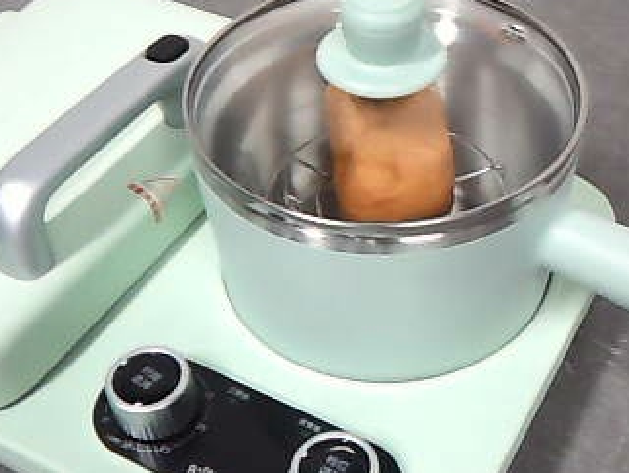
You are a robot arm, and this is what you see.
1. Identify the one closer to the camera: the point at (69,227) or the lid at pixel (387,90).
The lid at pixel (387,90), by the look of it.
